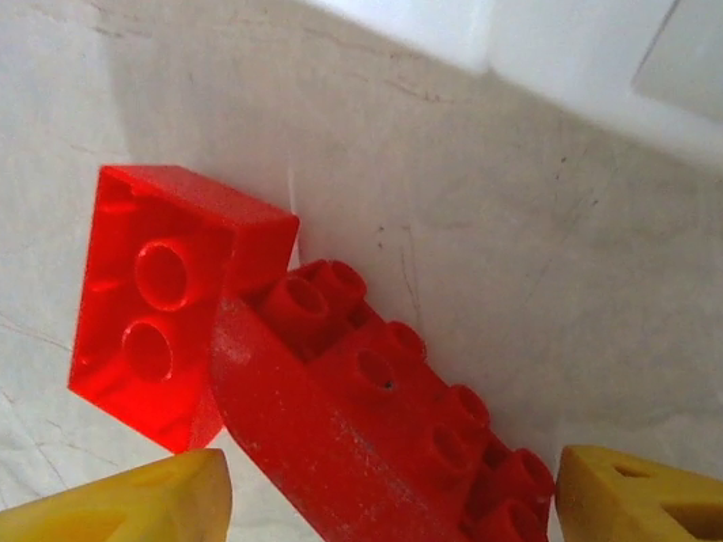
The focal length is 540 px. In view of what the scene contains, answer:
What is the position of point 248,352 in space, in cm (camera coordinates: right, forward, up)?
(-1.7, 7.9, -1.2)

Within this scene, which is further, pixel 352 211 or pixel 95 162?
pixel 95 162

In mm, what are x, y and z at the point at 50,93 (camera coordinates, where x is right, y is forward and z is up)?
(-73, 129, 42)

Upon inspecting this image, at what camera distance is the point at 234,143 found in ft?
0.367

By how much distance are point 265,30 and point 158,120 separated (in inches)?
1.27

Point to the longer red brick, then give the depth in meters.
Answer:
(377, 424), 0.074 meters

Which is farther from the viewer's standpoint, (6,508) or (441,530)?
(6,508)

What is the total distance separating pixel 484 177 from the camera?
9.3cm

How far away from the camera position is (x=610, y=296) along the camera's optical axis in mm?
88

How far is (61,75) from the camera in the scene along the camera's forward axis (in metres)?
0.127

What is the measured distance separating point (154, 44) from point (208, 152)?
0.026 m

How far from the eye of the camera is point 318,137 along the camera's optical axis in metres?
0.104

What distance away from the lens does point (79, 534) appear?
72 mm

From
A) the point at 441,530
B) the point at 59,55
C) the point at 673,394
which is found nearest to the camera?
the point at 441,530

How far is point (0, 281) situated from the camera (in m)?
0.149

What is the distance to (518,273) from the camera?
94mm

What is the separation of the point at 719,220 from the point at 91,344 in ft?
0.374

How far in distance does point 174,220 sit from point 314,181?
27 mm
